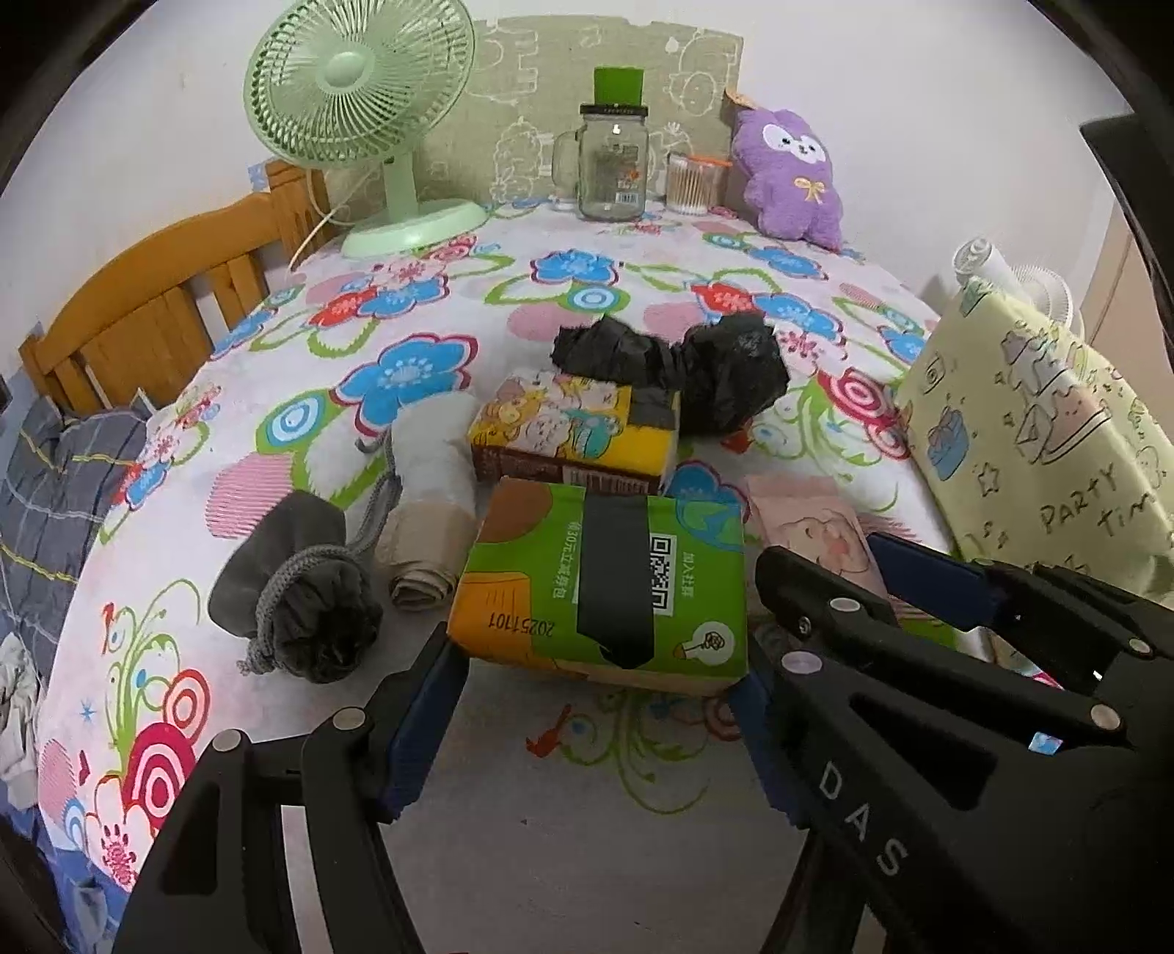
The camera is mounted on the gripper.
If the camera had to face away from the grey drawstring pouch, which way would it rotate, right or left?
right
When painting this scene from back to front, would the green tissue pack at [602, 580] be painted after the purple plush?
yes
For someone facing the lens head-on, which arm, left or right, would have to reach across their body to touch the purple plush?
right
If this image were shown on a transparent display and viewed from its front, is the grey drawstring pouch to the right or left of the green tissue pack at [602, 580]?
left
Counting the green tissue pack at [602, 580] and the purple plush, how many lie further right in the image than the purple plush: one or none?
none
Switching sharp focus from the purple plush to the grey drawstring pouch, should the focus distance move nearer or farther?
nearer
